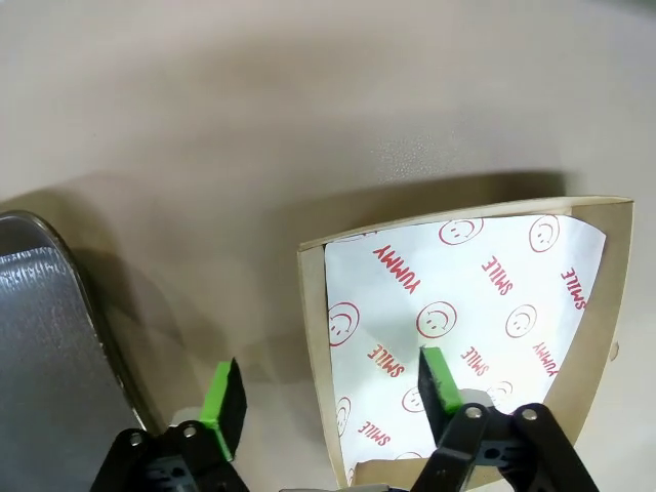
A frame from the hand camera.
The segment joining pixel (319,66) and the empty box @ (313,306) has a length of 8 cm.
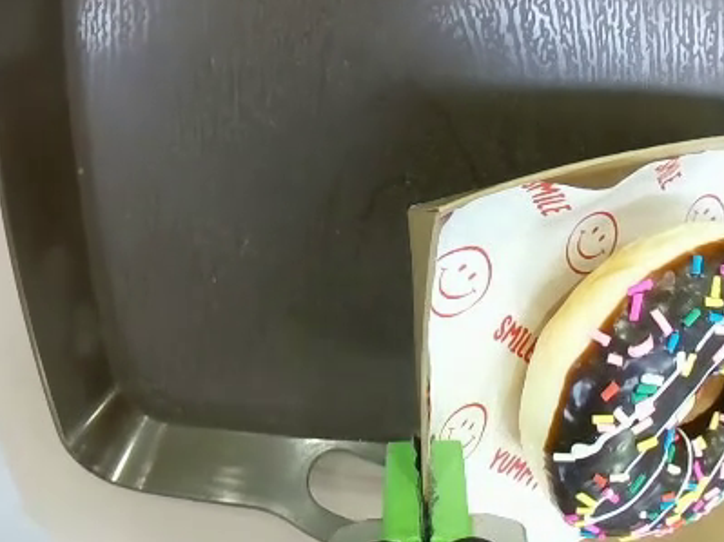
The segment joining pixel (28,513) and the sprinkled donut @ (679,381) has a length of 33 cm.
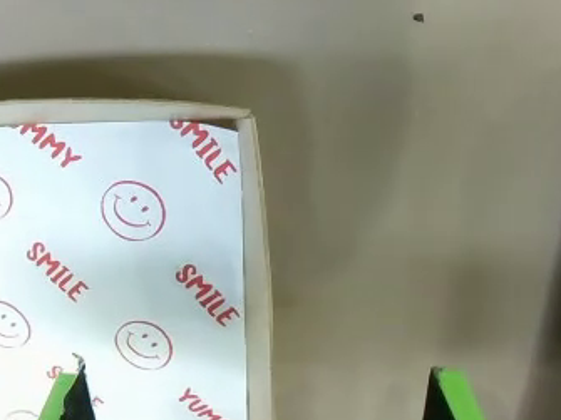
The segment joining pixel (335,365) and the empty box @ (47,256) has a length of 9 cm.
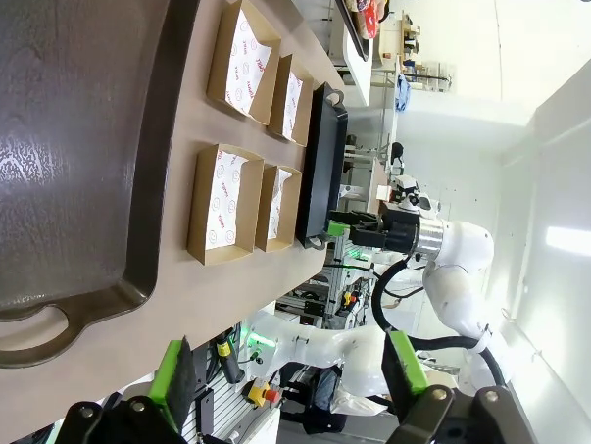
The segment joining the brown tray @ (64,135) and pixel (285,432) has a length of 396 cm.
